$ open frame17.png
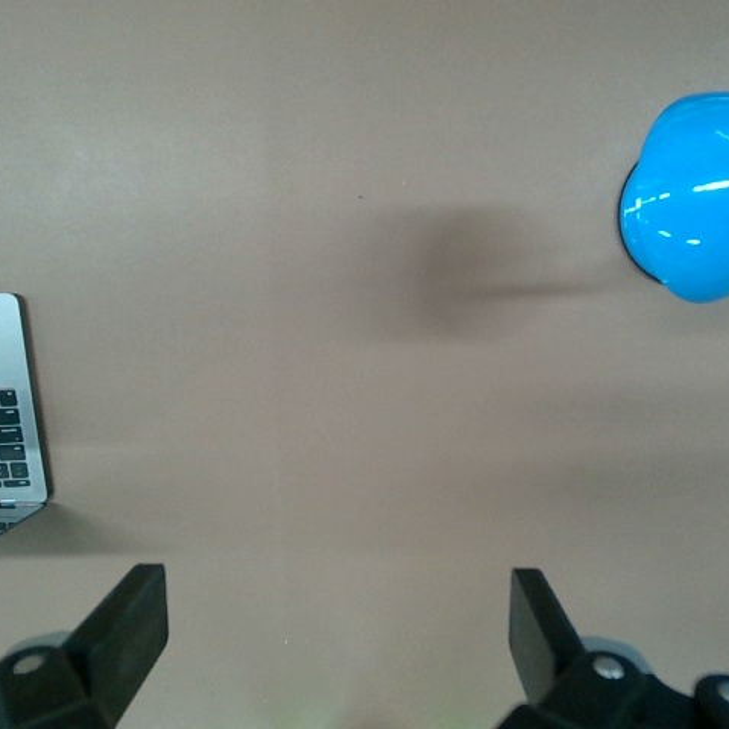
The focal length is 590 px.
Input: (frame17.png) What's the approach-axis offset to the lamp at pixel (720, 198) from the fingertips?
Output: 16.6 cm
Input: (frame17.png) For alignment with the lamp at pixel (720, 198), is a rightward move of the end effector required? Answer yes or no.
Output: yes
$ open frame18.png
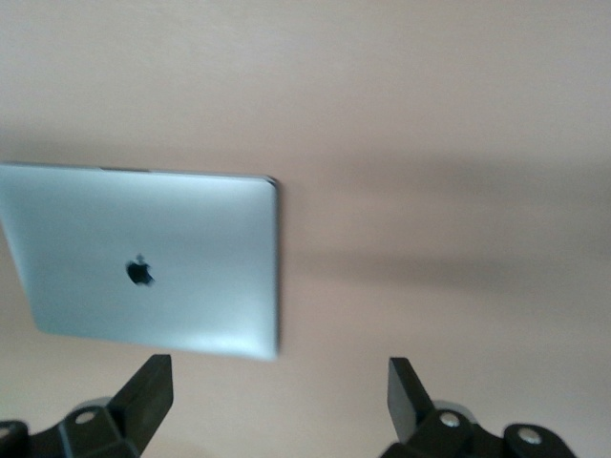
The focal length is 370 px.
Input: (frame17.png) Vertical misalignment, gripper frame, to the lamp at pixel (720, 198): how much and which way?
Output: 13.3 cm up
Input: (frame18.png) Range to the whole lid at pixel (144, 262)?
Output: 39.7 cm
